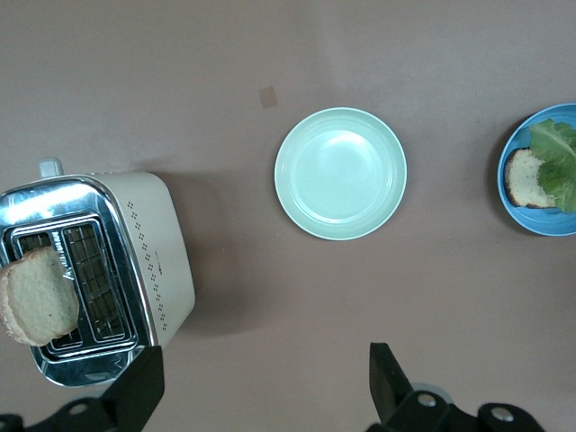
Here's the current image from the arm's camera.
vertical gripper-frame offset to the plate at 340,161?
Up: 11.9 centimeters

Which is nearer the fingertip pads, the slice at 39,299 or the toaster at 111,225?
The toaster

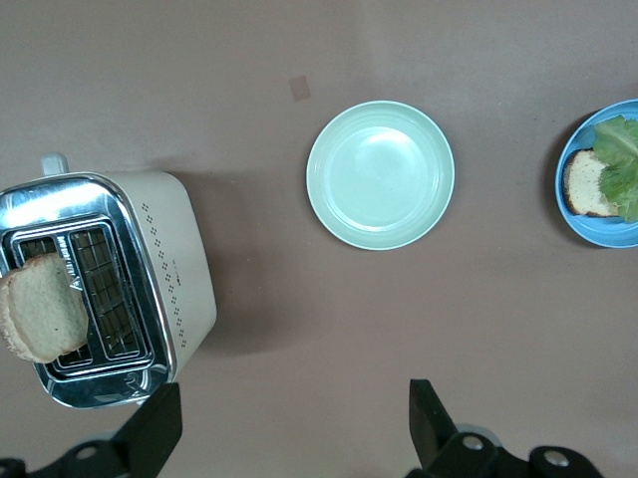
vertical gripper-frame offset to the toaster at 123,229?
Up: 5.7 centimeters

Which is nearer the fingertip pads, the bread slice at 43,313 or the mint-green plate at 380,173?
The bread slice

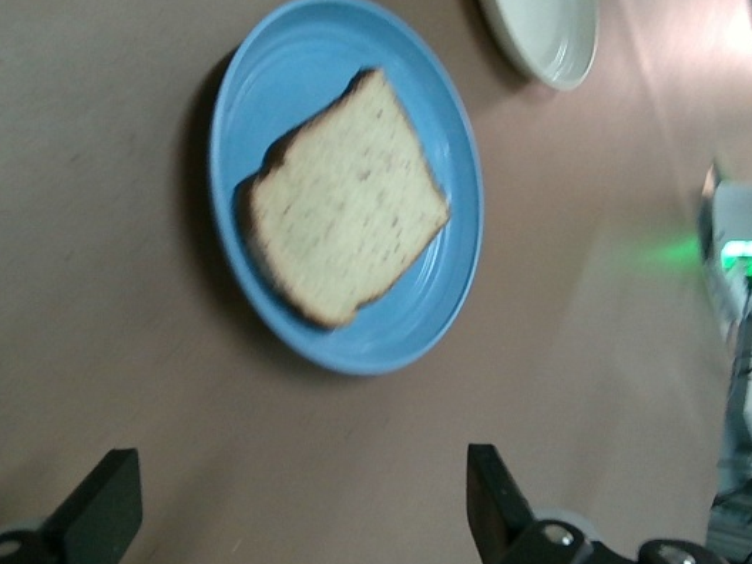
vertical gripper-frame offset to the slice at 342,207?
Up: 7.3 centimeters

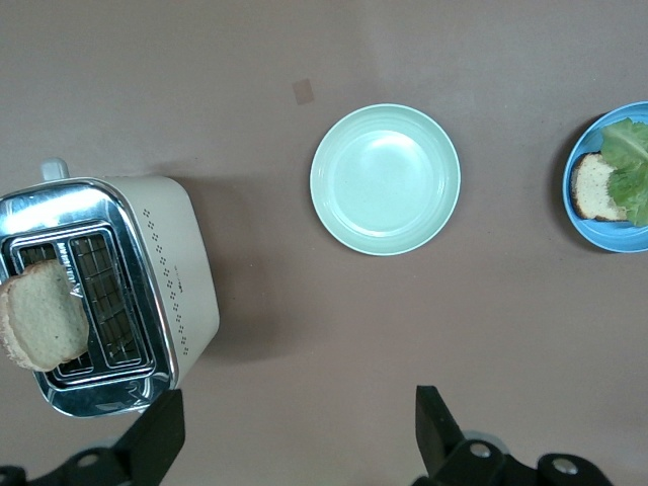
vertical gripper-frame offset to the toaster at 125,238?
Up: 5.2 centimeters

